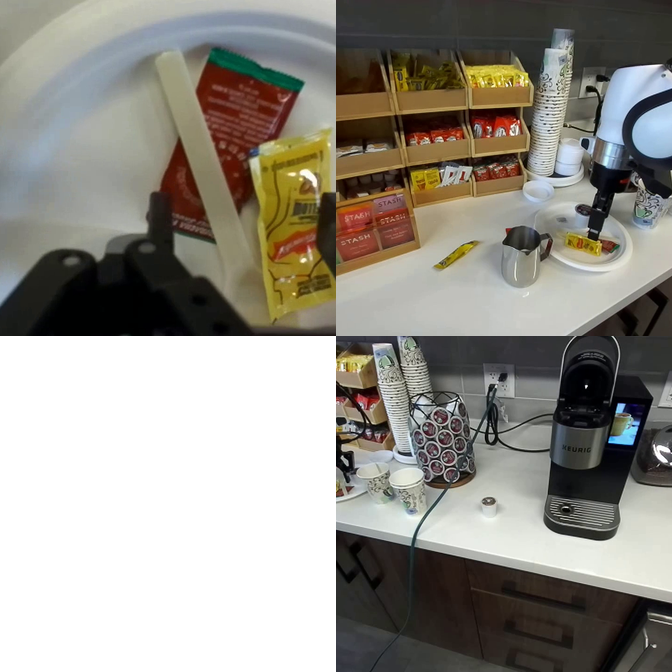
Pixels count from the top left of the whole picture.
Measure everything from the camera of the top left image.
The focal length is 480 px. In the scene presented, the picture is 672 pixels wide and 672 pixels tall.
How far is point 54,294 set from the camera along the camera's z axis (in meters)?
0.10

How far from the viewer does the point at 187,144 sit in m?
0.18

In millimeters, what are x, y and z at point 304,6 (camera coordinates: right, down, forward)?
(46, -54, 162)

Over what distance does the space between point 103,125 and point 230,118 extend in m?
0.05

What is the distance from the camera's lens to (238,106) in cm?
18.2

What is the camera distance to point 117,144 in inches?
7.35

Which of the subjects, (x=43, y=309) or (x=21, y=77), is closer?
(x=43, y=309)

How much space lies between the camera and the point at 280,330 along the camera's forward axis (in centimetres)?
9.9

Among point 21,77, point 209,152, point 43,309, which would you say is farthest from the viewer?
point 209,152

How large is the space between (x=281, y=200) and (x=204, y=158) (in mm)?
36

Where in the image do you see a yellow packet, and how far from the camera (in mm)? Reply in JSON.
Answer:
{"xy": [297, 225], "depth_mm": 197}

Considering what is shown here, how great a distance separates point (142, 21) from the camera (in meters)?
0.16

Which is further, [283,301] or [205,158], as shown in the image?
[283,301]

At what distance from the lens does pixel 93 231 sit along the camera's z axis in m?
0.20

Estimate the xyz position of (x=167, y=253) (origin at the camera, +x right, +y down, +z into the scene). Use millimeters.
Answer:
(0, 22, 123)

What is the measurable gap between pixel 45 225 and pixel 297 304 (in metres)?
0.11

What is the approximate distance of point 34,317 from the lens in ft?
0.32

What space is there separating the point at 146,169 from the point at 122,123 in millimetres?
21

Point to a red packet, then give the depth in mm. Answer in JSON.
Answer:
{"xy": [243, 107], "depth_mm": 182}
